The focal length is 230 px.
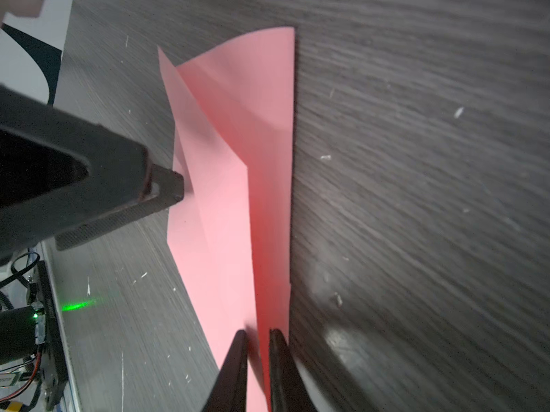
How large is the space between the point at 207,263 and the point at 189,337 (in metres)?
0.05

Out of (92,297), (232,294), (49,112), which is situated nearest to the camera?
(49,112)

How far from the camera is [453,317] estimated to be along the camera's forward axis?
7.2 cm

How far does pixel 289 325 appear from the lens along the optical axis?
0.335 feet

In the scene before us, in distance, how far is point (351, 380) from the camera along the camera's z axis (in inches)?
3.42

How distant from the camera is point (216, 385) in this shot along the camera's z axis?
6.4cm

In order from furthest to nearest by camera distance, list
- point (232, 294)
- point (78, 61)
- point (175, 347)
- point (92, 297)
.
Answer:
point (78, 61), point (92, 297), point (175, 347), point (232, 294)

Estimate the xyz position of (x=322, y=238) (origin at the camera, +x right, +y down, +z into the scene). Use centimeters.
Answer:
(1.9, 1.2, 9.5)

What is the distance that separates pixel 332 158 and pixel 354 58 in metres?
0.04

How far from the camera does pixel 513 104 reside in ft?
0.22

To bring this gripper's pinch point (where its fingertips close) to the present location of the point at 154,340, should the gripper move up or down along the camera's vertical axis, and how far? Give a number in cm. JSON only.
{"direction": "down", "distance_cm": 3.9}

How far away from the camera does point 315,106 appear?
98mm

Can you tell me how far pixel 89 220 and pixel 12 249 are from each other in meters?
0.02

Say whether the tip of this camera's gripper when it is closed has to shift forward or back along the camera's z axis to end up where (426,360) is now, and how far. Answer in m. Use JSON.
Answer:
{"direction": "back", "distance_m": 0.018}

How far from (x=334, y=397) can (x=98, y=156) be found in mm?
115

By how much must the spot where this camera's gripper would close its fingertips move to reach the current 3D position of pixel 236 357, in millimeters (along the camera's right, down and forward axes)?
(-5, -5, -19)

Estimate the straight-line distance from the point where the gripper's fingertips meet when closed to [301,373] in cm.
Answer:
2.4

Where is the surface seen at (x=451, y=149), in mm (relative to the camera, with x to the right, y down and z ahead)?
(53, -16, 74)

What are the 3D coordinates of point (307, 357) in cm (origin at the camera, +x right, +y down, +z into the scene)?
(1.3, 6.0, 9.7)

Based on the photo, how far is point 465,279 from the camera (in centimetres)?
7.1

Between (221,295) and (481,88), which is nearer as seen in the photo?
(481,88)

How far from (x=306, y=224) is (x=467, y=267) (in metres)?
0.05

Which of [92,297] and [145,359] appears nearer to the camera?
[145,359]

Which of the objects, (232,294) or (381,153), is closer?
(381,153)

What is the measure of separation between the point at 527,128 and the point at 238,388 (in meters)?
0.10

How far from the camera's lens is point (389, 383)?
0.263 feet

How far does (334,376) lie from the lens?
0.09 metres
